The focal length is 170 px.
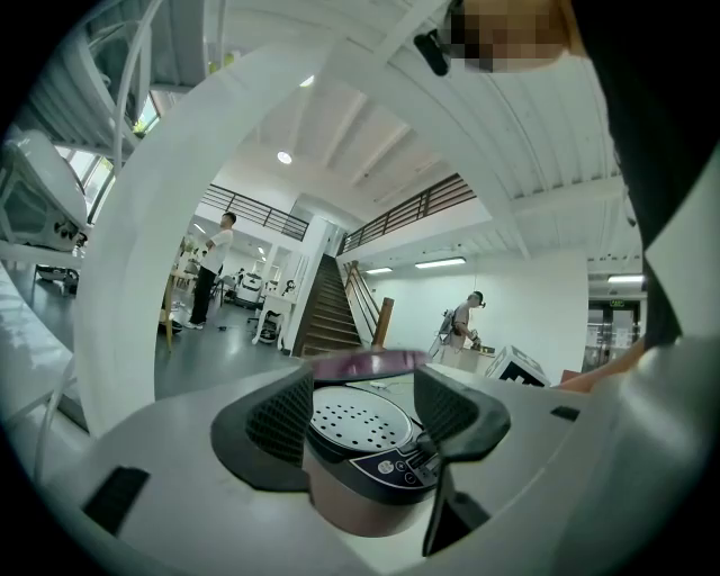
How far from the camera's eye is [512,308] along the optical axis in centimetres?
222.7

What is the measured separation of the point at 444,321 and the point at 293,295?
7.654 ft

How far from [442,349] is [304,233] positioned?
19.910ft

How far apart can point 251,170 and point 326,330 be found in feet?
21.465

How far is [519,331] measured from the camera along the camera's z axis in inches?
79.93

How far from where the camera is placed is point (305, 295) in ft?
7.687

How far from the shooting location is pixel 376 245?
406.6 centimetres

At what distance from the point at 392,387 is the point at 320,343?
1.359 metres

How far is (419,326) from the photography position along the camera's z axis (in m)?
3.788

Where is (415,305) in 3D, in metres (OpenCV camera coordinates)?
(1.285, 0.503, 4.097)

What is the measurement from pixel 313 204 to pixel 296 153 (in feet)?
7.351

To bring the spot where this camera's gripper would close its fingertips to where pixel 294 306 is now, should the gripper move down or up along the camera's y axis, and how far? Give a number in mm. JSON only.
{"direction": "down", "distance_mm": 264}

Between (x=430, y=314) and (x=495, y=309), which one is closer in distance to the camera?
(x=495, y=309)

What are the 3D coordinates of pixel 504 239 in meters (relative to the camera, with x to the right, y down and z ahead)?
(2.306, -0.761, 2.262)

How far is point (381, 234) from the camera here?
14.122ft

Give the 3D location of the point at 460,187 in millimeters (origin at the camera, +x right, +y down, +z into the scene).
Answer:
(1644, -1672, 2419)

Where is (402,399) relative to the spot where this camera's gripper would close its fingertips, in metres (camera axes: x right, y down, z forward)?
(0.441, 1.301, 1.638)

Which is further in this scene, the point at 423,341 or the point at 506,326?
the point at 423,341

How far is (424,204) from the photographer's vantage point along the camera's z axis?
3.195 m

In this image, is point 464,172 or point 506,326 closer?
point 464,172

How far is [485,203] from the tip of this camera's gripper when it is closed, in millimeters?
2189

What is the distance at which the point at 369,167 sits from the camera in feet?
18.277

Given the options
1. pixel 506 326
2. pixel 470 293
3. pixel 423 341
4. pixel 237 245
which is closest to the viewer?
pixel 506 326

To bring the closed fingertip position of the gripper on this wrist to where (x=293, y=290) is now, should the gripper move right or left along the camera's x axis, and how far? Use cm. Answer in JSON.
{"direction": "left", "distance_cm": 125.5}

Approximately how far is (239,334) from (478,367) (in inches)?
144.23

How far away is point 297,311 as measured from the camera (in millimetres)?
2304

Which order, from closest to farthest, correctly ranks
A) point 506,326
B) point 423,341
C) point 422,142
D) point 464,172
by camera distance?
point 464,172, point 506,326, point 423,341, point 422,142
